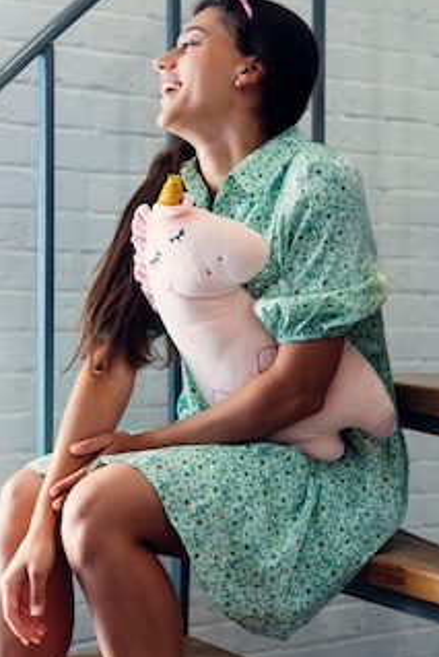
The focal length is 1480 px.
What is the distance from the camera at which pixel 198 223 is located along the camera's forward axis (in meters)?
2.03

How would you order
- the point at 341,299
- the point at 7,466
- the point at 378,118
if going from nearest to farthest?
1. the point at 341,299
2. the point at 7,466
3. the point at 378,118

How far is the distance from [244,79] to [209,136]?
0.10 m

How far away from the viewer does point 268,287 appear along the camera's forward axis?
2.07 meters

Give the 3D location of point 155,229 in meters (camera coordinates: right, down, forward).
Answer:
(-0.09, -0.14, 2.07)

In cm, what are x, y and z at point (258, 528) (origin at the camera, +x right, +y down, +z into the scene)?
(5, 26, 194)

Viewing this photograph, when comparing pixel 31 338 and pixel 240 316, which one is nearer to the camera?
pixel 240 316

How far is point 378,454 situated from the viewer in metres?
2.09

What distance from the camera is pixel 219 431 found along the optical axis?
6.58ft

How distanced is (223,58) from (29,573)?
785 millimetres

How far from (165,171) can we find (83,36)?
2.07ft

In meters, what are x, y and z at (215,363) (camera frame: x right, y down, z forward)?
(-0.01, 0.05, 2.06)

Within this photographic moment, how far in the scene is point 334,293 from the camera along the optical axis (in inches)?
78.2

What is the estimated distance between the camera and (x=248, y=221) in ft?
6.82

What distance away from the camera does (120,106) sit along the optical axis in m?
2.82

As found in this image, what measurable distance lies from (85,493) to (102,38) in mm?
1189

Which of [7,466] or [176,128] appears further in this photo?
[7,466]

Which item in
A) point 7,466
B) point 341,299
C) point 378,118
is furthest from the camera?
point 378,118

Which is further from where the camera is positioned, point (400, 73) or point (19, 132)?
point (400, 73)

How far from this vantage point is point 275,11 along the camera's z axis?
2.17m

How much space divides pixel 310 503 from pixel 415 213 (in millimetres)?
1387

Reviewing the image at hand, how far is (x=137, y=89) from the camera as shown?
2.84m

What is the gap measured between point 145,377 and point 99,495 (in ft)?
3.33
